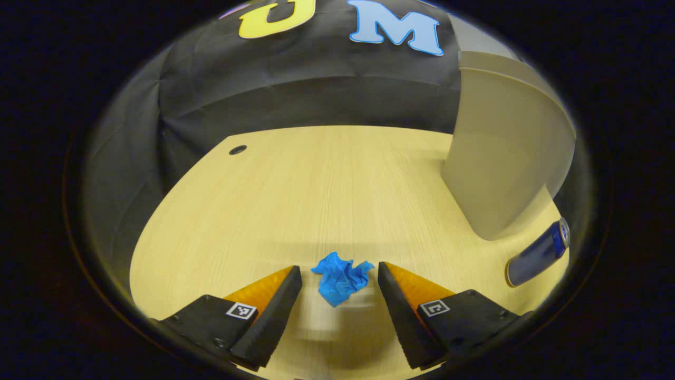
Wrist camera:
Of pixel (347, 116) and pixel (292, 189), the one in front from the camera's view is pixel (292, 189).
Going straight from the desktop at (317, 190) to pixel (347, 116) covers 370 mm.
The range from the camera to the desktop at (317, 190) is 253 mm.
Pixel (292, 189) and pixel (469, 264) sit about 283 mm from each other.
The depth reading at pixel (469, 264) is 144 mm.
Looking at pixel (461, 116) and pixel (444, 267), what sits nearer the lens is pixel (444, 267).
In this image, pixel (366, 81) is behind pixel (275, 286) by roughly 280 mm.
